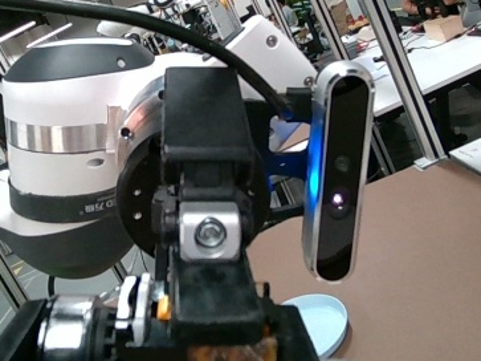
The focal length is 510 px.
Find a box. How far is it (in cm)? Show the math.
Location: (444, 28)
Opposite edges: (426, 33), (462, 26)
Apparent size = √((462 − 426)² + (33 − 26)²) = 37 px
Actual size ≈ 19.0 cm
Distance = focal length × actual size / apparent size = 510 × 19.0 / 37 = 261.9 cm
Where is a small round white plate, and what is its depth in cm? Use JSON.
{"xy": [323, 313], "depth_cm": 90.5}
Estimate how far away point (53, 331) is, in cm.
13.5
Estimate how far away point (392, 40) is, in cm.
122.2
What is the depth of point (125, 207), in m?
0.24
